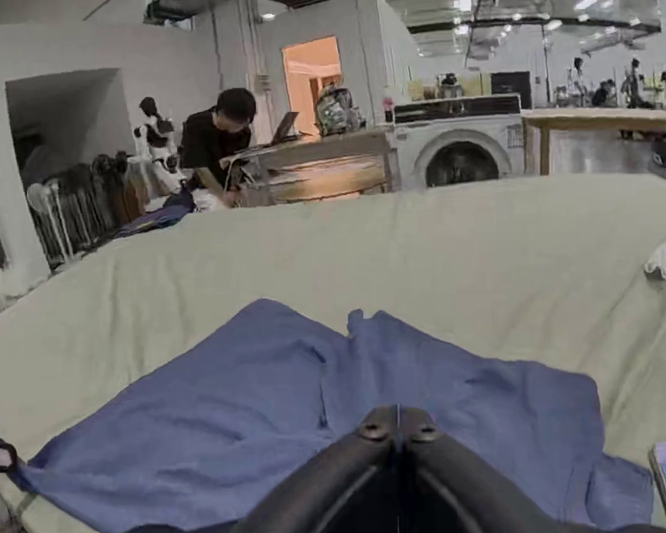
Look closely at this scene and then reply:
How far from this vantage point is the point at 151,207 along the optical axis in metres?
3.910

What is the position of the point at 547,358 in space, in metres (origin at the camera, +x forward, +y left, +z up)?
(0.327, -0.229, -0.103)

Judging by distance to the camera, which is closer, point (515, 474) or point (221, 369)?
point (515, 474)

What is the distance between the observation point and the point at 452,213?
796 millimetres

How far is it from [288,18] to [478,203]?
22.800 feet

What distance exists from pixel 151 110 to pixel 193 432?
4325mm

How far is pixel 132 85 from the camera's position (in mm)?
4504

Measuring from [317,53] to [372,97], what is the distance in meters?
1.448

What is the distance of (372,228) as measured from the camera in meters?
0.820

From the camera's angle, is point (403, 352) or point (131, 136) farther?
point (131, 136)

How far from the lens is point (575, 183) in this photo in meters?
0.838

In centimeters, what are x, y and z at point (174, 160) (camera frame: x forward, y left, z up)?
(395.0, 195.6, 123.6)

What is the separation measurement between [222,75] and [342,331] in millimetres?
6885

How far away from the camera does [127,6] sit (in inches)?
173.66

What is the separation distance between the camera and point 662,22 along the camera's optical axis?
3.200 m

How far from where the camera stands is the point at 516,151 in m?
1.391

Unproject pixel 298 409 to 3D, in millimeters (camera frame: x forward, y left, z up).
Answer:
(366, 41, -153)

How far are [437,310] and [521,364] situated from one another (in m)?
0.161

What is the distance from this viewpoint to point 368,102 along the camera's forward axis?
612.6cm

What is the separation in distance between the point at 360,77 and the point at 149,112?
3.930 meters

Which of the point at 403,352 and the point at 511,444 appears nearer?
the point at 511,444

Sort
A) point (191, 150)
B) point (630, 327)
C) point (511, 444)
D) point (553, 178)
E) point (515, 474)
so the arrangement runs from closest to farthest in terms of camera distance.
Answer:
point (515, 474) → point (511, 444) → point (630, 327) → point (553, 178) → point (191, 150)

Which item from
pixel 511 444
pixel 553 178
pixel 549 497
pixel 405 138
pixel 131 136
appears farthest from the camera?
pixel 131 136
